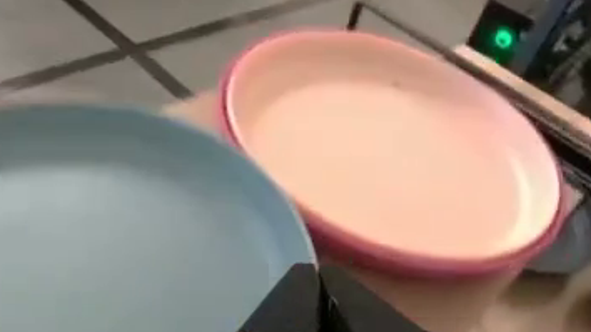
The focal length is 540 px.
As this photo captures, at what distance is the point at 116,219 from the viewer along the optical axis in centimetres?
20.4

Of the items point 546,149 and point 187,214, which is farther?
point 546,149

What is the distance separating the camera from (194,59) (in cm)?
218.7

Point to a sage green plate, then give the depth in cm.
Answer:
(4,257), 18.5 cm

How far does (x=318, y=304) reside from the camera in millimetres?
84

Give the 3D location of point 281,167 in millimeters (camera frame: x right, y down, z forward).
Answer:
(-7, 1, 270)

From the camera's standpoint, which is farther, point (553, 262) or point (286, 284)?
point (553, 262)

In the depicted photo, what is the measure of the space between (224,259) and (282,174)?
0.260ft

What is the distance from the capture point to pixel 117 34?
219.5 cm

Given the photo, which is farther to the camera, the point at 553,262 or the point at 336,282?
the point at 553,262

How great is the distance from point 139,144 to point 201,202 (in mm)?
37

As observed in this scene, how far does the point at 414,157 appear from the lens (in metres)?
0.312

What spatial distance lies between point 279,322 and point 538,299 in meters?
0.465

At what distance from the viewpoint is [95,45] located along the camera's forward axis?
211.1 cm

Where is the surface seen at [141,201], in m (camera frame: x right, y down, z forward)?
(-0.061, 0.014, 0.210)

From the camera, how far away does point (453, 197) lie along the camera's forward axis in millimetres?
292

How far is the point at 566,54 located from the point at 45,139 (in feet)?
8.221

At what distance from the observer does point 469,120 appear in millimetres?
347
